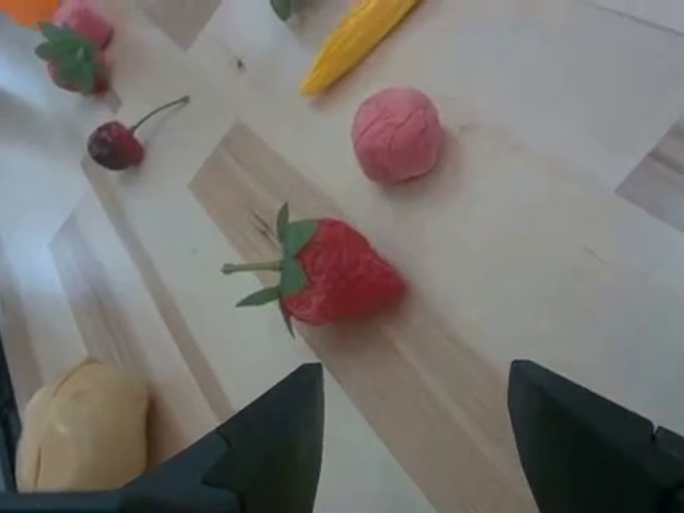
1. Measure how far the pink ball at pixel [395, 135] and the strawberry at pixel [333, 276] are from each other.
It comes to 46 millimeters.
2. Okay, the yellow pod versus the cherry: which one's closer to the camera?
It's the yellow pod.
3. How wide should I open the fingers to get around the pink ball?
My estimate is 27 millimeters.
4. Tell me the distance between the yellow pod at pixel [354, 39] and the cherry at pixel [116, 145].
It comes to 132 millimeters.
